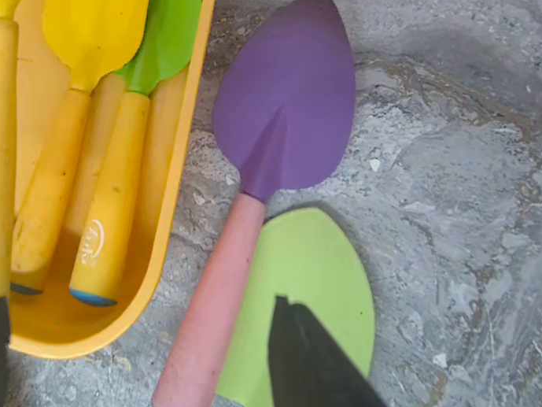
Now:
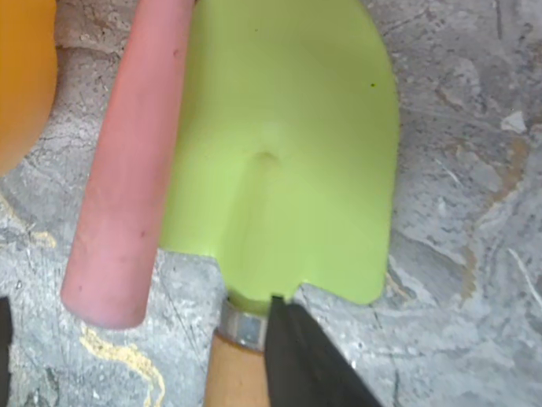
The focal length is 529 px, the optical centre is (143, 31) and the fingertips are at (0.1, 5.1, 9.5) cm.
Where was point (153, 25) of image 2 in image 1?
[236, 238]
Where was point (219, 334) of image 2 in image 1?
out of view
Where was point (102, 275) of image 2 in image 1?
[186, 394]
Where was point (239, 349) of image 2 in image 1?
out of view
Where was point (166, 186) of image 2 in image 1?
[229, 345]
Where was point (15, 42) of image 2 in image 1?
[168, 235]
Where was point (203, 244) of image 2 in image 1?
[237, 393]
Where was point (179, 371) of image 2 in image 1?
out of view
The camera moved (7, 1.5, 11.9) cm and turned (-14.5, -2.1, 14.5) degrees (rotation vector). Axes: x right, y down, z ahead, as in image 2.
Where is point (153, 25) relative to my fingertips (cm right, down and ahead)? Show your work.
Same point in image 1: (236, 238)
Lens distortion: small
Without the rotation = (236, 238) rotated by (14.5, 2.1, -14.5) degrees = (280, 67)
Disparity in x = 280 − 153 = 127 px
Pixels from centre = 280 − 143 = 137 px
Depth = (focal length × move right − pixels from centre × move ahead) ÷ disparity = (529 × 7 − 137 × 11.9) ÷ 127 = (3703 − 1630.3) ÷ 127 = 2072.7 ÷ 127 = 16.3 cm
Right of the camera = (x − centre x) × depth ÷ focal length = (153 − 143) × 16.3 ÷ 529 = 0.3 cm
Down from the camera = (y − centre y) × depth ÷ focal length = (25 − 31) × 16.3 ÷ 529 = -0.2 cm
Offset = (right, down, depth) − fingertips = (0.3, -0.2, 16.3) − (0.1, 5.1, 9.5) = (0.2, -5.3, 6.8) cm
Would closing now pinch that exact spot? no
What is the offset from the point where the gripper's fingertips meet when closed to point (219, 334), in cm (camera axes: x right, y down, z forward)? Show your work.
Same point in image 1: out of view, so can't triangulate
Estimated depth ≈ 16.4 cm
Right of the camera ≈ 2.4 cm
Down from the camera ≈ 8.8 cm
Offset = (right, down, depth) − fingertips = (2.4, 8.8, 16.4) − (0.1, 5.1, 9.5) = (2.3, 3.7, 6.9) cm
Would closing now pinch that exact spot? no
